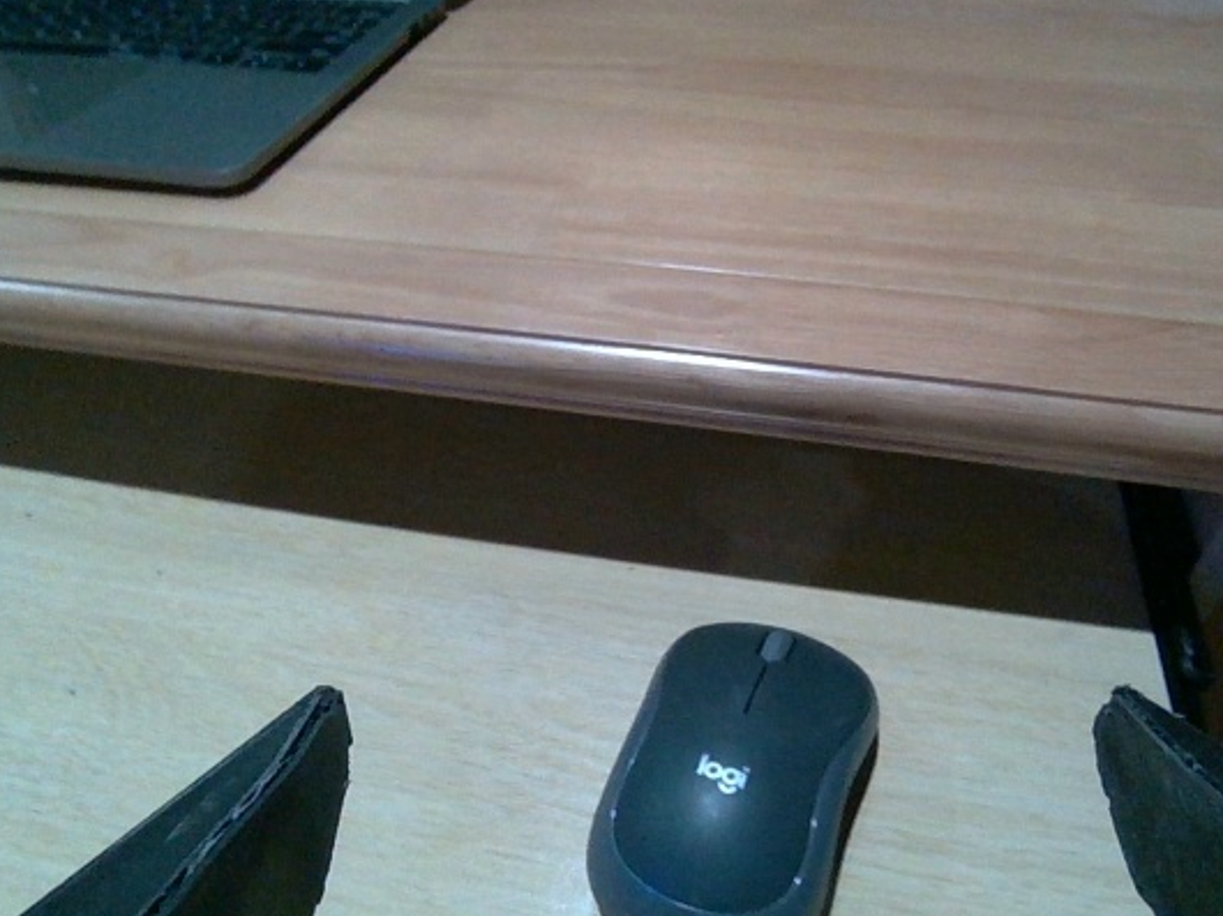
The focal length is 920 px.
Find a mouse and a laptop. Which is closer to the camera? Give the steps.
Mouse: pixel (728, 801), depth ~ 20.3 cm
Laptop: pixel (160, 70), depth ~ 37.5 cm
Depths: 20.3 < 37.5
Closer: mouse
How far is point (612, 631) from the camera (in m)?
0.28
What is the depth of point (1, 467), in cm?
34.0
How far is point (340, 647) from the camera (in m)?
0.28
